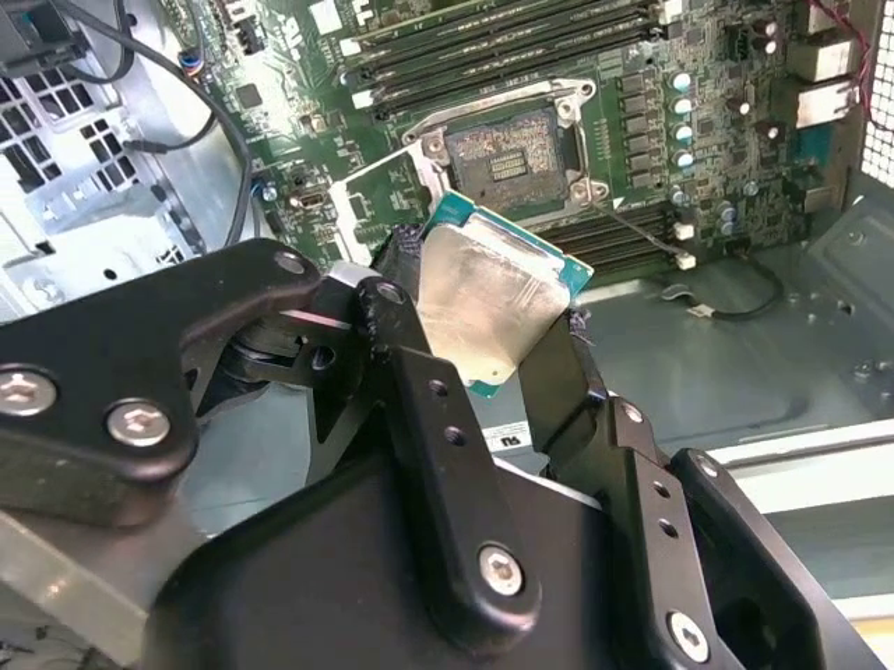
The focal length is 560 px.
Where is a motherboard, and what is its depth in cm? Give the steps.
Pixel: (680, 117)
Opposite edges: (247, 140), (831, 140)
Span in pixels = 831 − 247 = 584 px
Real span ≈ 30.6 cm
Distance from the camera = focal length × real span / span in pixels = 560 × 30.6 / 584 = 29.3 cm
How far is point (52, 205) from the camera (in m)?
0.25
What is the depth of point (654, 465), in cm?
10.0
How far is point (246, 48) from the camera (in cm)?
27.3
